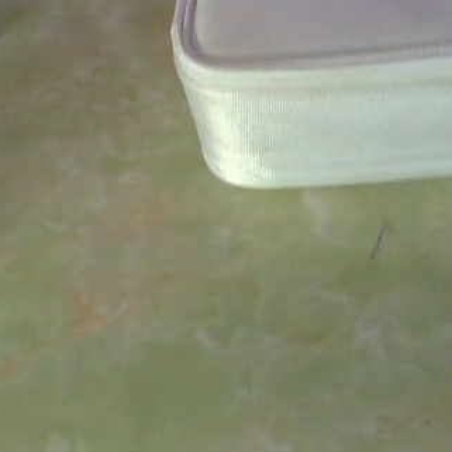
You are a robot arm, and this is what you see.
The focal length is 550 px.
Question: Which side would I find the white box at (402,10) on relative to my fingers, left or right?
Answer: Looks like right.

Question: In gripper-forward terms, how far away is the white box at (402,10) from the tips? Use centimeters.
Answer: Approx. 20.7 cm.

